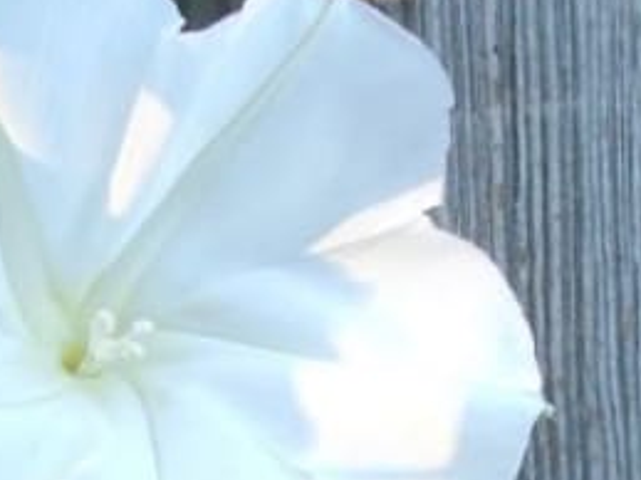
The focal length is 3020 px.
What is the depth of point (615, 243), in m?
0.556
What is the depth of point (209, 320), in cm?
48.7
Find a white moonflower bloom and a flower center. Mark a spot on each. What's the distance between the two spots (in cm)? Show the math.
White moonflower bloom: at (120, 298), depth ≈ 48.1 cm
Flower center: at (105, 345), depth ≈ 47.2 cm
Gap across the image ≈ 0.8 cm
Depth gap = 48.1 - 47.2 = 0.9 cm
Total distance = sqrt(gap across the image^2 + depth gap^2) = sqrt(0.8^2 + 0.9^2) = 1.2 cm
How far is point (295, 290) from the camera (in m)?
0.486
